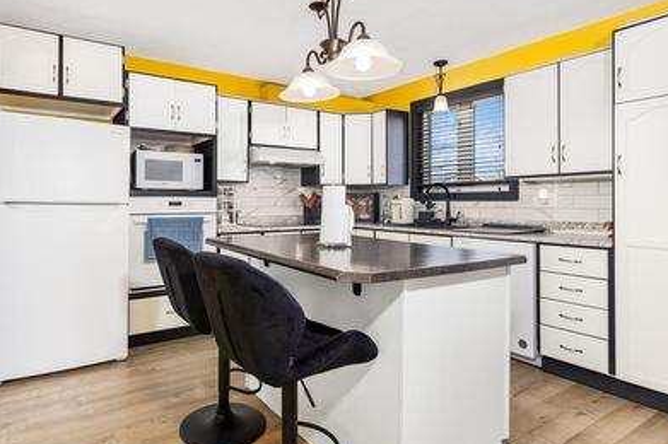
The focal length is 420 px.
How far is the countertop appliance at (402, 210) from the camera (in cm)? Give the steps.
Endpoints: (402, 196), (402, 224)
Actual size ≈ 30.7 cm
Apparent size = 224 − 196 = 28 px
Distance = focal length × actual size ÷ apparent size = 420 × 30.7 ÷ 28 = 460.5 cm
